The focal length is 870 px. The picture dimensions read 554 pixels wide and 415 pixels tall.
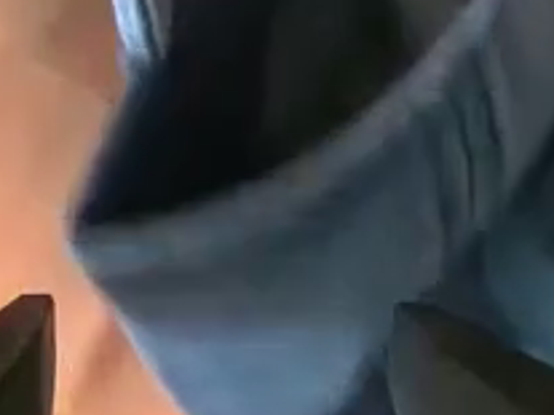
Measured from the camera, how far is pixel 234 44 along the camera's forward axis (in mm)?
154

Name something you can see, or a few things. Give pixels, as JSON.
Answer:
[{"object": "hat", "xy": [376, 322]}]

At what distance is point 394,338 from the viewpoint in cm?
10.7

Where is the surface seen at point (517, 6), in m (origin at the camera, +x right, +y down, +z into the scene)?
(0.032, -0.027, 0.122)

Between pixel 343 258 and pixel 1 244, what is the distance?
7.8 cm

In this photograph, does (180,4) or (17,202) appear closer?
(180,4)

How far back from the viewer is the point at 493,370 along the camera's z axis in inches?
3.48

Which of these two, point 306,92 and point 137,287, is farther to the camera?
point 306,92

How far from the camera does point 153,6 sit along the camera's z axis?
0.133 meters

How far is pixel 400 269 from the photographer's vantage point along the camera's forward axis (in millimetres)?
130

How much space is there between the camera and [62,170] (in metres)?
0.172

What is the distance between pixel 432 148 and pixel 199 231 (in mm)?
33

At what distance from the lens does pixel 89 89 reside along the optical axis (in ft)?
0.570

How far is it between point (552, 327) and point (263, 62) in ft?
0.224

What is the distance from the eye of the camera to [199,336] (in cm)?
13.1

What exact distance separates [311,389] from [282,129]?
0.162 feet

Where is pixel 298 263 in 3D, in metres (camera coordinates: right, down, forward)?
(0.003, 0.008, 0.125)

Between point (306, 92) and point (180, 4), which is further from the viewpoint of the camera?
point (306, 92)
